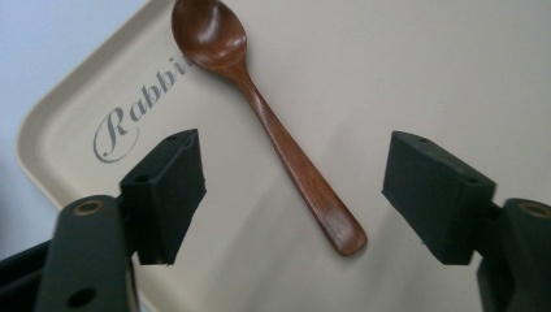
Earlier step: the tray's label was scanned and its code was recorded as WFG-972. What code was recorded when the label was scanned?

WFG-972

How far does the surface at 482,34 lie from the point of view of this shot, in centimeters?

Approximately 16.2 cm.

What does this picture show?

A brown spoon lies on a cream-coloured tray with grey lettering, between the two dark jaws of a gripper.

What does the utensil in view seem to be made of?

Wood

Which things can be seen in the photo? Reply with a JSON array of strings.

["spoon", "tray", "gripper jaws"]

